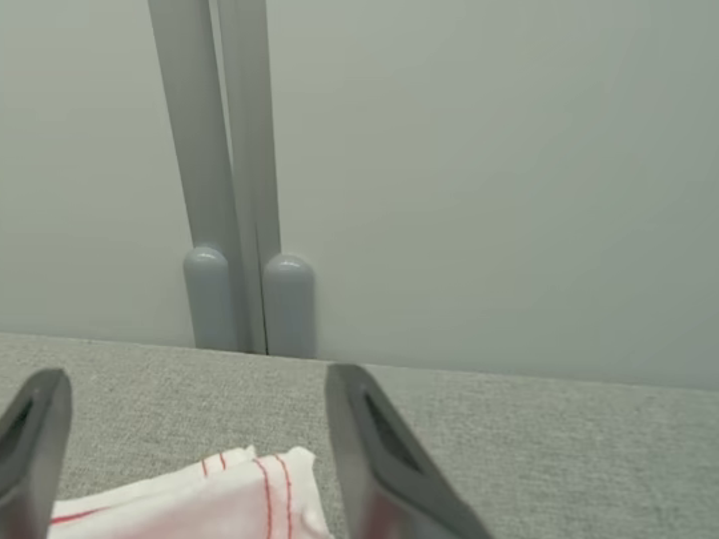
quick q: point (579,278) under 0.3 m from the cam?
No

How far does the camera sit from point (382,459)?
Around 0.09 m

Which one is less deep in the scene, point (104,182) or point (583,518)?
Point (583,518)

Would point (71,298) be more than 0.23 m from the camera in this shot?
Yes

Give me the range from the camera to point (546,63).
Around 0.42 m

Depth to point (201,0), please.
Around 0.41 m

